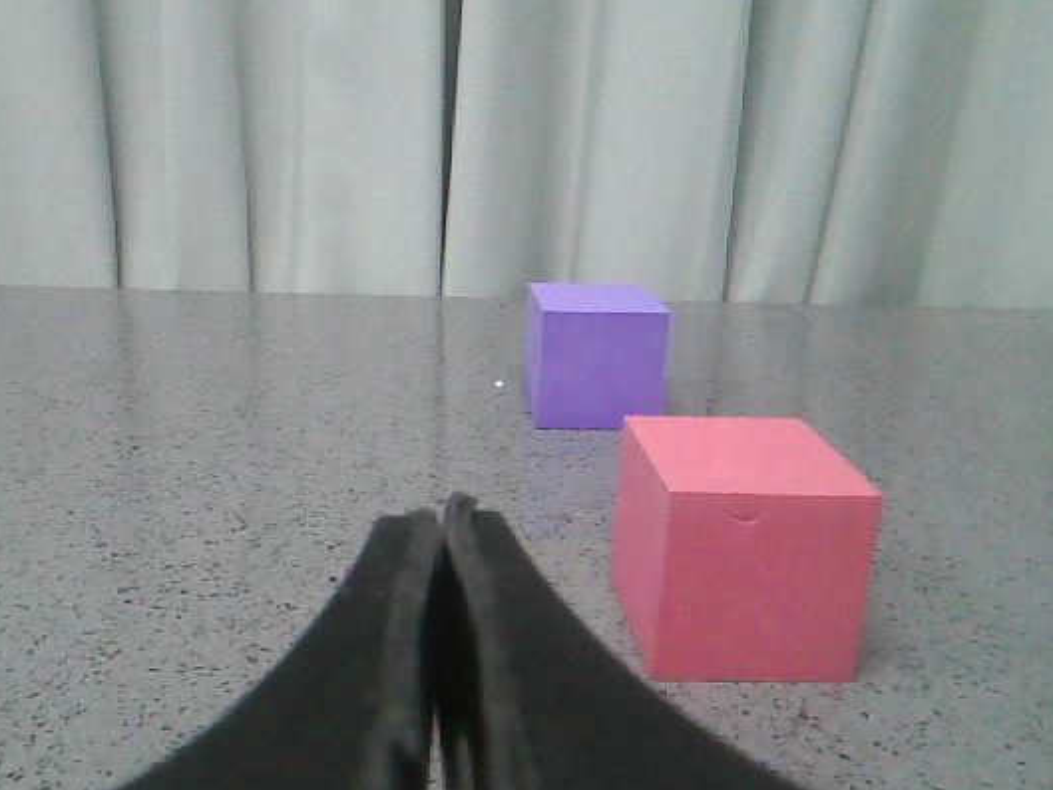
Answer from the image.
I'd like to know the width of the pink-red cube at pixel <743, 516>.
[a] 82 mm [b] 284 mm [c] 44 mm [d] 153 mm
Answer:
a
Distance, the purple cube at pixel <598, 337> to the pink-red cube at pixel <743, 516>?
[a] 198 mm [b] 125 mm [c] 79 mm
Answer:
a
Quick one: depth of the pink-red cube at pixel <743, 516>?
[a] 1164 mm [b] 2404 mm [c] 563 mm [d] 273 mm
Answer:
d
